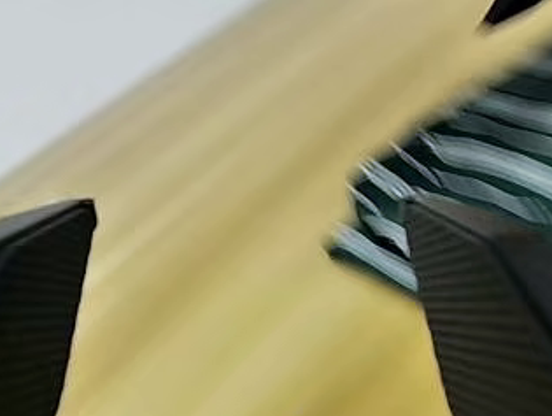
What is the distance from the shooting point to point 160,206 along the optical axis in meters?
0.433

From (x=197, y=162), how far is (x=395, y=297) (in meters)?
0.264

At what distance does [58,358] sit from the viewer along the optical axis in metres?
0.082

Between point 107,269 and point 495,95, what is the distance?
295 mm

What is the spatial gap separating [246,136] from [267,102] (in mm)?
62

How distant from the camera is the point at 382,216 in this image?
1.028 ft

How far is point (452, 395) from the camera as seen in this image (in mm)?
89

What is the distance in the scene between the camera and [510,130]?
336mm

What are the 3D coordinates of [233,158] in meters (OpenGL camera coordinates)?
(-0.036, 0.042, -0.449)

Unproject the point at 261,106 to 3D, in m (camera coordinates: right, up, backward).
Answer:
(-0.014, 0.099, -0.516)

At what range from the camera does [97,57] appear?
0.620 metres

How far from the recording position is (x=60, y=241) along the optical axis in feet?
0.267

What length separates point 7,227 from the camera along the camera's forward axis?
73mm

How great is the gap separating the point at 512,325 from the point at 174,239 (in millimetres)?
330

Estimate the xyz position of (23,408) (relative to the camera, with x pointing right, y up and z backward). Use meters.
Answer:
(-0.034, -0.027, -0.070)

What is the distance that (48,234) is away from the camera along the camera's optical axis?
0.076 m

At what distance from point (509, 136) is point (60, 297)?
0.308 meters
